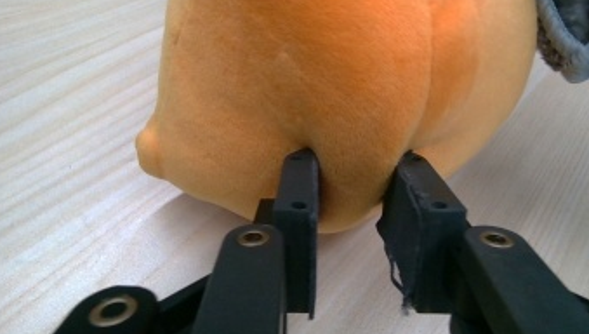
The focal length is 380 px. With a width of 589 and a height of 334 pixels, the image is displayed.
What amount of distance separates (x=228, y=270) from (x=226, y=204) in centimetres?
5.9

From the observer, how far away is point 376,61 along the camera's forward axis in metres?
0.09

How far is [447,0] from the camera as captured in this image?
9.7cm

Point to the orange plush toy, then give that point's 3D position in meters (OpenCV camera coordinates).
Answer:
(343,58), at (0.012, -0.028, 0.095)

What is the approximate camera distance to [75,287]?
0.14 metres

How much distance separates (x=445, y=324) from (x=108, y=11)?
0.24 meters

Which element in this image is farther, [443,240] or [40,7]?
[40,7]

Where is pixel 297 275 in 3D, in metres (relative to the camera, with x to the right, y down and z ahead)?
(0.001, 0.022, 0.078)

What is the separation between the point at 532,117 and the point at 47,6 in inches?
11.34

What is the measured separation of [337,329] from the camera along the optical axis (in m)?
0.14

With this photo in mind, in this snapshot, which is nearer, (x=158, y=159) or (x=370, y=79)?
(x=370, y=79)

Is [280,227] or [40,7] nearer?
[280,227]

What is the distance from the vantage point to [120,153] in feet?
0.55

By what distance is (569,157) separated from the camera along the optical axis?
201 mm

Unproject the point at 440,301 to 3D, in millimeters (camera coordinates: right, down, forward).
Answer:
(31, 28, 78)

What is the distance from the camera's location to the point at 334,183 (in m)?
0.10

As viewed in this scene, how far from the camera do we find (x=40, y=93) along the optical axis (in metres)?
0.18

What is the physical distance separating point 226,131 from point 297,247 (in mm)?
40
